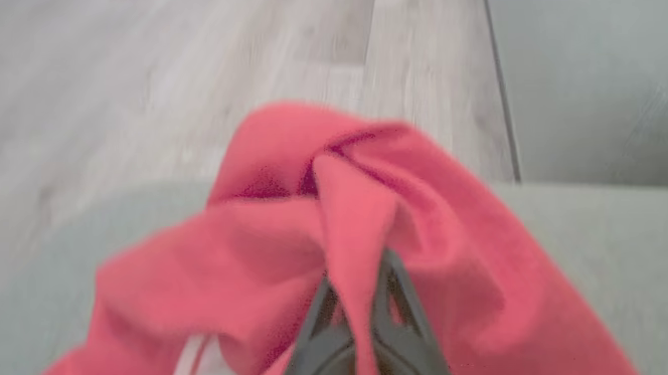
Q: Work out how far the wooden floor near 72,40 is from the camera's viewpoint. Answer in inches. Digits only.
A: 47.7
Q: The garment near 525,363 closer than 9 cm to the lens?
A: nope
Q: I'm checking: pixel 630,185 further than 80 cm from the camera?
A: nope
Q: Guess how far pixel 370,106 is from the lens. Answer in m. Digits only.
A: 0.983
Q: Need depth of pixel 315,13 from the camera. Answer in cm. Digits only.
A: 128.8
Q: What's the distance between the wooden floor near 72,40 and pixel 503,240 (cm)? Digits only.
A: 131.6
